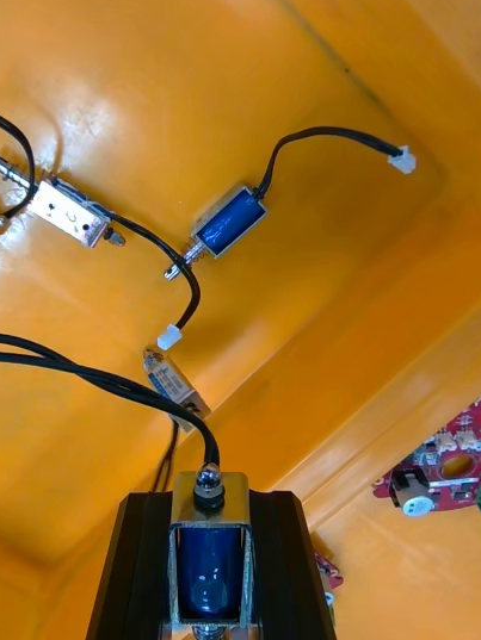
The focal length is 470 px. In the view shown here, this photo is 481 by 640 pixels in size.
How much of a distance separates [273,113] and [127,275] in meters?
0.094

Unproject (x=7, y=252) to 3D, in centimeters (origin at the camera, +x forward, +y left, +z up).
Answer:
(19.8, 10.2, 3.0)

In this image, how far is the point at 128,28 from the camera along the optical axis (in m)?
0.166

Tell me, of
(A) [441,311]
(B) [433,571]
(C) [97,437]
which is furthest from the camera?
(B) [433,571]

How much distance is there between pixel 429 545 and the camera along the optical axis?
0.295m

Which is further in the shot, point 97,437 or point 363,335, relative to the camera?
point 97,437

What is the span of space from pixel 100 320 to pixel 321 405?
4.18 inches

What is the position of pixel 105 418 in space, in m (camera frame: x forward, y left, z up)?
(0.239, 0.069, -0.050)

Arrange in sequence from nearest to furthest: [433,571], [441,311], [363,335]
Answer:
[441,311]
[363,335]
[433,571]

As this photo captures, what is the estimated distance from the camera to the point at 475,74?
125mm

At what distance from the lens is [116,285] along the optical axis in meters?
0.209

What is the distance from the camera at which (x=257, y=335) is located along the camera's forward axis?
8.92 inches

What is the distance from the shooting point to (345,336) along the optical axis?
19.9 cm

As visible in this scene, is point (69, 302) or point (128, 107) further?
point (69, 302)

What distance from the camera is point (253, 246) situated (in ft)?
0.681

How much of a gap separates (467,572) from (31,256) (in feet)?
1.037

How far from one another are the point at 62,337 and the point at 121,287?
0.039 m

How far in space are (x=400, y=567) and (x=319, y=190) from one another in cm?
24.0

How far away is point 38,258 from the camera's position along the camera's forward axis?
0.201m

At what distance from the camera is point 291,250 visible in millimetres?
210

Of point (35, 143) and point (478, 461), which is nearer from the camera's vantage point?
point (35, 143)

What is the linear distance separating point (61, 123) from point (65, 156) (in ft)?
0.043

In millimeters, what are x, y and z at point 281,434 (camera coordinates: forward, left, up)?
(195, -16, -46)
